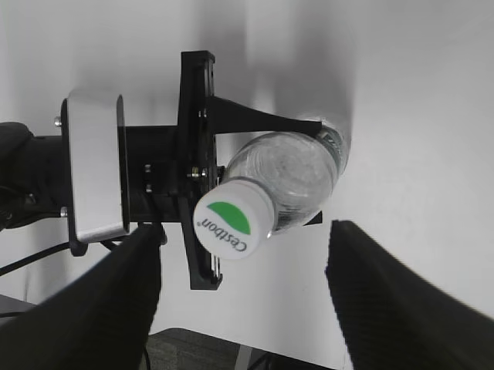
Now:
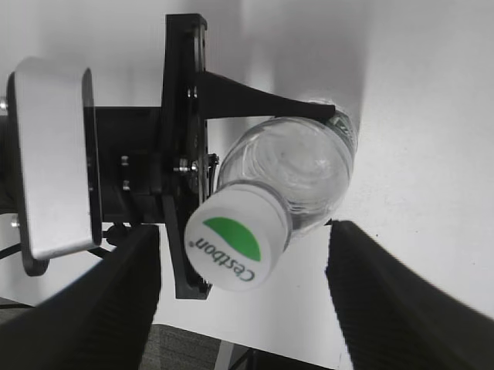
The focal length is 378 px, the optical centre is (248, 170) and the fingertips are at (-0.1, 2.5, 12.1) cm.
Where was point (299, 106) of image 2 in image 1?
[293, 123]
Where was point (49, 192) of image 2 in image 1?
[91, 189]
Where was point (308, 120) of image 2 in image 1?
[299, 134]
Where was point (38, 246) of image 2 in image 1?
[81, 230]
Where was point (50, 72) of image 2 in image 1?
[93, 98]
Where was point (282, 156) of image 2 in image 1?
[276, 163]
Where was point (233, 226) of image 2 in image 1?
[230, 208]
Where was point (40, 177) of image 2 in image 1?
[85, 178]
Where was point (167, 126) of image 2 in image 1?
[182, 140]
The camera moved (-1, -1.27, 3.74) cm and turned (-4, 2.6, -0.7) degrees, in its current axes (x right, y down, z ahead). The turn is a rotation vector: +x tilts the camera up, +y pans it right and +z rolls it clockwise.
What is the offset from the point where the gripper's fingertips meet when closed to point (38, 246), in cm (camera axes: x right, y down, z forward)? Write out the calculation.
Match in image 1: (81, 230)
Lens distortion: small
Corrected for the turn = (81, 230) rotated by (4, -2.6, 0.7) degrees = (61, 202)
Disparity in y = 202 − 246 = -44 px
Pixels from centre = 202 − 170 = 32 px
Depth = (focal length × move down − pixels from centre × move ahead) / disparity = (378 × (-1.27) − 32 × 3.74) / (-44) = (-480.06 − 119.68) / (-44) = -599.74 / (-44) = 13.6 cm
Right of the camera = (x − centre x) × depth / focal length = (38 − 248) × 13.6 / 378 = -7.6 cm
Down from the camera = (y − centre y) × depth / focal length = (246 − 170) × 13.6 / 378 = 2.7 cm
Offset = (right, down, depth) − fingertips = (-7.6, 2.7, 13.6) − (-0.1, 2.5, 12.1) = (-7.5, 0.2, 1.5) cm
Between the fingers? no
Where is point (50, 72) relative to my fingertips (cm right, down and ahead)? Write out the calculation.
Match in image 1: (93, 98)
Lens distortion: small
Corrected for the turn = (93, 98) rotated by (4, -2.6, 0.7) degrees = (71, 66)
Disparity in x = 71 − 50 = 21 px
Pixels from centre = 71 − 248 = -177 px
Depth = (focal length × move right − pixels from centre × move ahead) / disparity = (378 × (-1) − (-177) × 3.74) / 21 = (-378 − (-661.98)) / 21 = 283.98 / 21 = 13.5 cm
Right of the camera = (x − centre x) × depth / focal length = (50 − 248) × 13.5 / 378 = -7.1 cm
Down from the camera = (y − centre y) × depth / focal length = (72 − 170) × 13.5 / 378 = -3.5 cm
Offset = (right, down, depth) − fingertips = (-7.1, -3.5, 13.5) − (-0.1, 2.5, 12.1) = (-7.0, -6.0, 1.4) cm
Between the fingers? no
